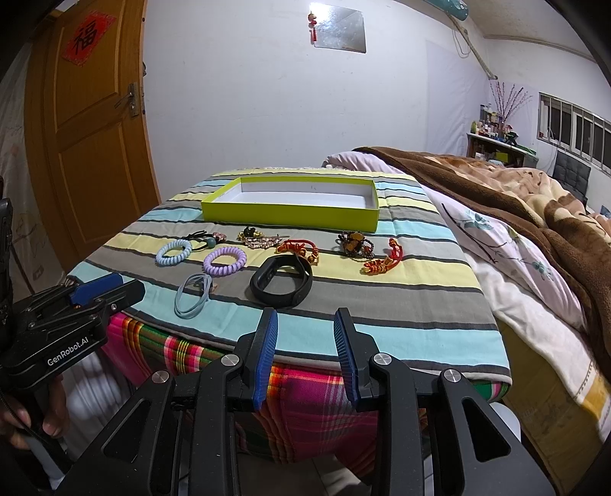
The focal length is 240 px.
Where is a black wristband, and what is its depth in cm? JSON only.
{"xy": [266, 272], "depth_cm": 22.9}
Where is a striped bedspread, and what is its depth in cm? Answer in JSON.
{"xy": [425, 312], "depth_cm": 19.0}
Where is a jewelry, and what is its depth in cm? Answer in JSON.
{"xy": [228, 250], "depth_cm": 28.1}
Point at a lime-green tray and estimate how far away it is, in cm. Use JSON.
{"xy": [315, 210], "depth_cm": 31.7}
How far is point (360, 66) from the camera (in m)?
1.216
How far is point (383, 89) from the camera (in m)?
1.346
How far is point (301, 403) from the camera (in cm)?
13.9
